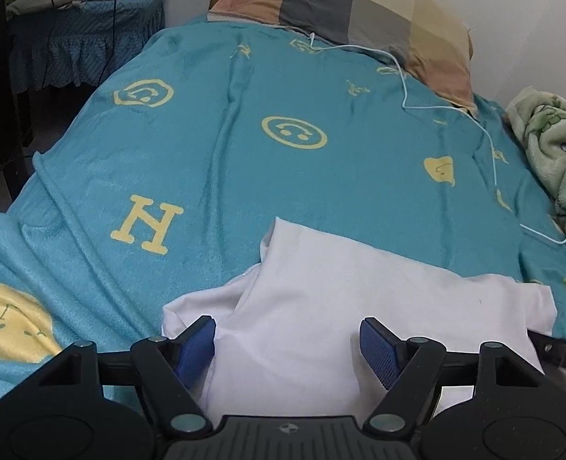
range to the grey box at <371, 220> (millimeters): Can't see any grey box.
